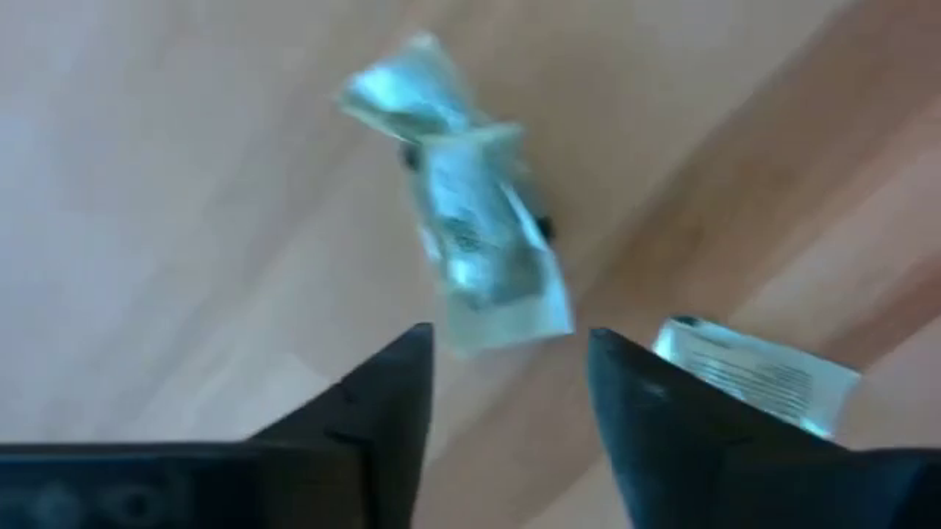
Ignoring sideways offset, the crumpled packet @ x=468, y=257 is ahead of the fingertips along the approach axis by 2.4 cm.
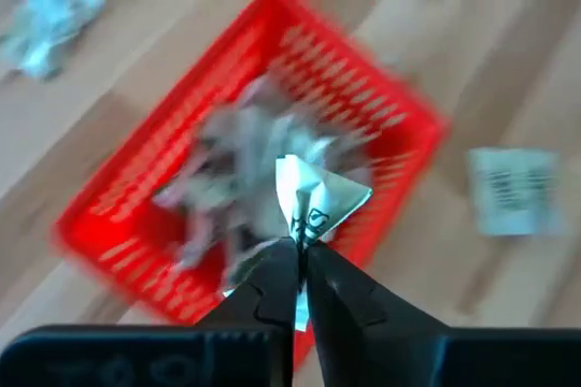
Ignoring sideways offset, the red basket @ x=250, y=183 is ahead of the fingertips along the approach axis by 7.9 cm.
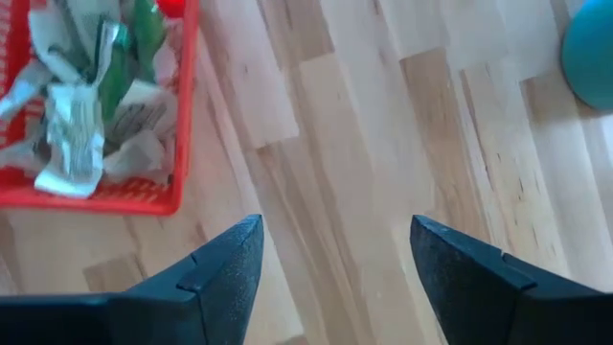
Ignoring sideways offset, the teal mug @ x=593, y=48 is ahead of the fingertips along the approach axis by 14.5 cm.
